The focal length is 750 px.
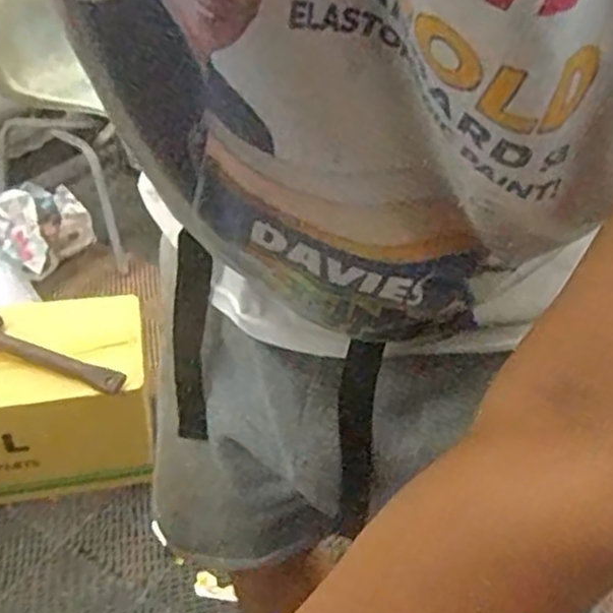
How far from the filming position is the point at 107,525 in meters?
1.375

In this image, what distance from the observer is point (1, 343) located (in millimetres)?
1434

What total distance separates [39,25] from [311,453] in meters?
1.841

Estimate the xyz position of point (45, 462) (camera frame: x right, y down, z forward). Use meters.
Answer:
(-0.483, 0.288, 1.384)

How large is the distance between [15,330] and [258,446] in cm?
100.3

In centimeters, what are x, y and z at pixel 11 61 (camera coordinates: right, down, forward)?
(-74.2, -61.2, 198.5)

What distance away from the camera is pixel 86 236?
6.870 ft

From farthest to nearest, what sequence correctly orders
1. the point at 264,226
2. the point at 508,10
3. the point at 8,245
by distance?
the point at 8,245 → the point at 264,226 → the point at 508,10

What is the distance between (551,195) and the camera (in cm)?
27.0

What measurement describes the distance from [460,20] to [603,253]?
9.5 centimetres

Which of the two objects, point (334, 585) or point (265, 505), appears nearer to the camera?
point (334, 585)

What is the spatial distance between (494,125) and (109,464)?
4.359 ft

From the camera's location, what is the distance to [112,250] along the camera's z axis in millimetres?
2138

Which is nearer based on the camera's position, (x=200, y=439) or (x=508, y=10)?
(x=508, y=10)

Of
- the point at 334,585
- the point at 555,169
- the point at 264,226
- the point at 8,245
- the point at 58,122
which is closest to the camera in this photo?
the point at 555,169

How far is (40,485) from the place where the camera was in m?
1.383

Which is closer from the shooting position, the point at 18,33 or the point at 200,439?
the point at 200,439

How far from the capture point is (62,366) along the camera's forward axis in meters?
1.371

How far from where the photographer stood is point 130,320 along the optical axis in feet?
5.018

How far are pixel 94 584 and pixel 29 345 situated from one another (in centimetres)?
46.4

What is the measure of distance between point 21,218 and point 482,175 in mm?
1826

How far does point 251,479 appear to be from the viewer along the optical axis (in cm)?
64.9

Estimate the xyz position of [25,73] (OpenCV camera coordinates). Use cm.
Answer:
(-71.6, -58.9, 200.8)
